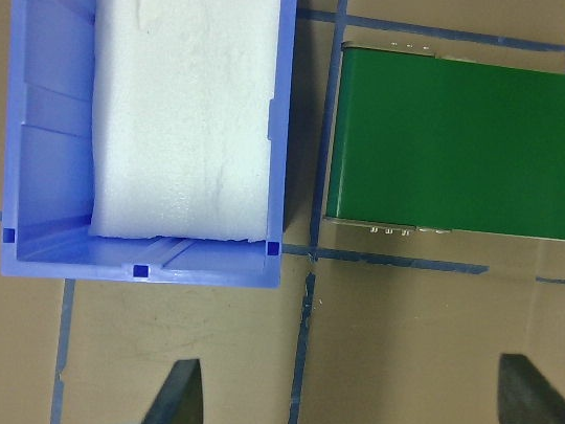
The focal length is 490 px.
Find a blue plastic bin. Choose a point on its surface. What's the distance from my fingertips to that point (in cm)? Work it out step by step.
Where the fingertips would meet: pixel (345, 368), depth: about 16.0 cm
Blue plastic bin: pixel (48, 190), depth: about 39.0 cm
Forward = object depth - fingertip depth = 39.0 - 16.0 = 23.0 cm
Right of the fingertips: about -22.1 cm
Down from the fingertips: about -6.1 cm
Total distance = sqrt(forward^2 + right^2 + down^2) = sqrt(23.0^2 + (-22.1)^2 + (-6.1)^2) = 32.5 cm
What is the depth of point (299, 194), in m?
0.49
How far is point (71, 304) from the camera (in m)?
0.49
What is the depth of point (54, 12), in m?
0.38
